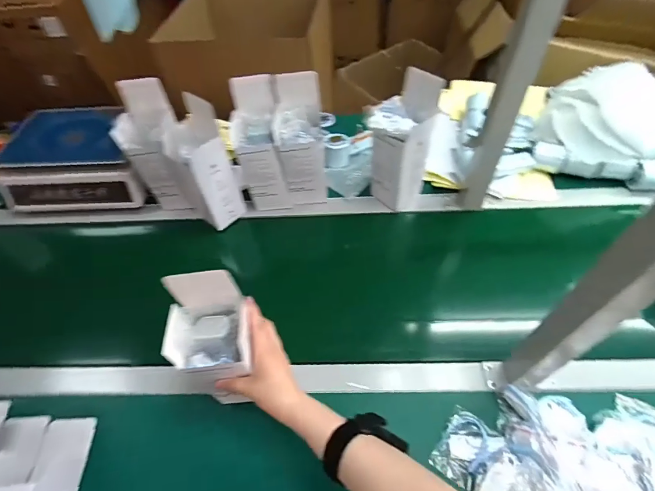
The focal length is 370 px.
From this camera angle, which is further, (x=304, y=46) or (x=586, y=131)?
(x=304, y=46)

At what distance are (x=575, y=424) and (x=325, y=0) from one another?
1157mm

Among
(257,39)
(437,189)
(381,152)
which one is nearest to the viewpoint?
(381,152)

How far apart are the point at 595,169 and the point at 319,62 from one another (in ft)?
2.925

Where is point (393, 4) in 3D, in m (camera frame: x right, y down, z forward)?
(0.315, -1.150, 1.758)

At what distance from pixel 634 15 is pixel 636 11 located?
1.8 cm

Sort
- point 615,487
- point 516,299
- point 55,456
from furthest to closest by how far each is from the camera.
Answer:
point 516,299 → point 55,456 → point 615,487

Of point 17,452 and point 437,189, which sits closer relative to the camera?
point 17,452

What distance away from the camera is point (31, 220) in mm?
815

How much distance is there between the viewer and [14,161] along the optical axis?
695 mm

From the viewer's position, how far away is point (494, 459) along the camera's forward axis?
461 mm

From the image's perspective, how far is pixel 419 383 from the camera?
1.158 m

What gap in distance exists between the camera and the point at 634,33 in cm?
124.3

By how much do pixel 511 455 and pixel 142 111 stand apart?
0.770 metres

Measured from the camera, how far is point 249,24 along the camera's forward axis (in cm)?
113.4

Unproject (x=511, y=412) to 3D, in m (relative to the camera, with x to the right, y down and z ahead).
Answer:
(0.250, 0.228, 0.502)

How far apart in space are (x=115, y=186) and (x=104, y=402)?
0.408m

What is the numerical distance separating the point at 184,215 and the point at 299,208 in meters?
0.239

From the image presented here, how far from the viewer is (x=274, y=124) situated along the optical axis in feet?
2.046

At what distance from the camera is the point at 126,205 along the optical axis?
29.98 inches

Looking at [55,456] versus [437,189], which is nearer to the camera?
[55,456]

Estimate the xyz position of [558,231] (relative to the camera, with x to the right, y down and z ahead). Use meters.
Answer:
(0.497, -0.031, 0.794)

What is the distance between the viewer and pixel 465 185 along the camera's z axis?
2.438 ft
